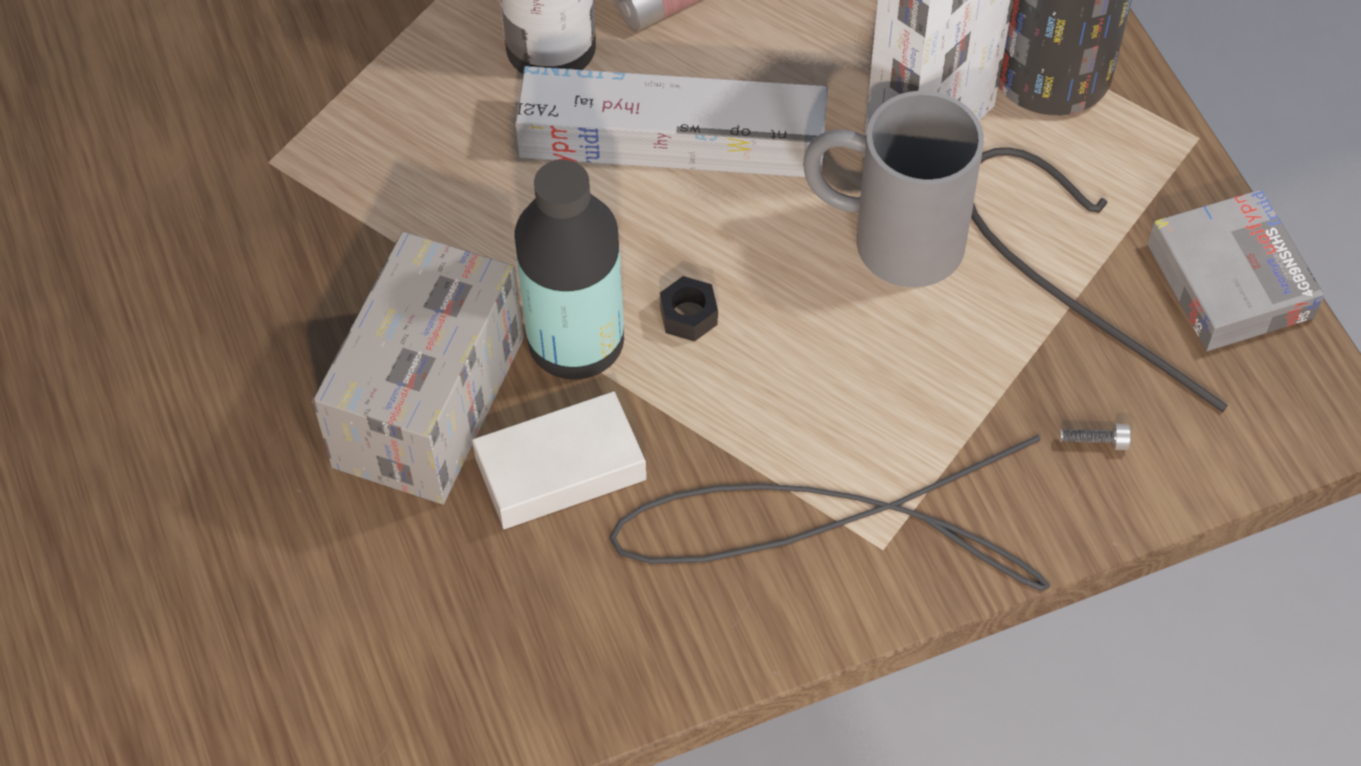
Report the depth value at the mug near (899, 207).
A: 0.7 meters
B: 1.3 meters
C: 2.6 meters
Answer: B
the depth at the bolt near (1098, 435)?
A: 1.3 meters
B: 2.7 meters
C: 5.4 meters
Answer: A
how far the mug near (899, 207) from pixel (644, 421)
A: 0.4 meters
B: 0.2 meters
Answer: B
